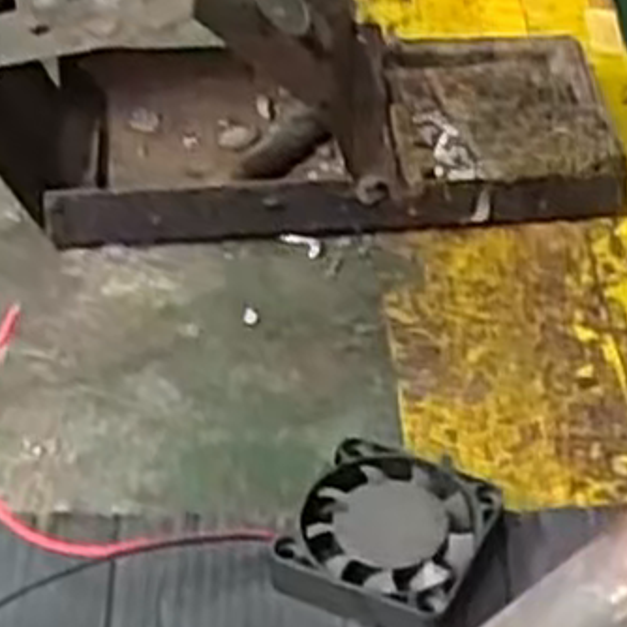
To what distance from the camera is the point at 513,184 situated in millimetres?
382

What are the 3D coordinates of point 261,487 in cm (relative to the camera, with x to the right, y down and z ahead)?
(-1.2, 4.0, 32.8)

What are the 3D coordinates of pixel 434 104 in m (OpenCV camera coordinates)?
(0.036, -0.062, 0.412)

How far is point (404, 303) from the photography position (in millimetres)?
376

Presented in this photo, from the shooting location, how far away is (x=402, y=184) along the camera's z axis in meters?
0.389

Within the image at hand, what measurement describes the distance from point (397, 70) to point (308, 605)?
0.191 metres

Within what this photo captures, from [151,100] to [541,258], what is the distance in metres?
0.132

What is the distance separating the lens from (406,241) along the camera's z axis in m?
0.391

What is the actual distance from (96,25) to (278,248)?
0.080m

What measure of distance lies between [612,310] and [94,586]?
0.155m

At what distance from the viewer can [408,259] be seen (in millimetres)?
388

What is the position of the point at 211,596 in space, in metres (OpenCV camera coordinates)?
(-0.021, 0.060, 0.302)

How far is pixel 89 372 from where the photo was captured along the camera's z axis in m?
0.356

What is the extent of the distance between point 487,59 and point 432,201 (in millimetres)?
67

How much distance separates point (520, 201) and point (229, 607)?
0.487 ft

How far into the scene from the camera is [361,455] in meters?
0.318

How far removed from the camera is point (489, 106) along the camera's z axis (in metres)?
0.404

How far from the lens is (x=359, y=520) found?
0.304 metres
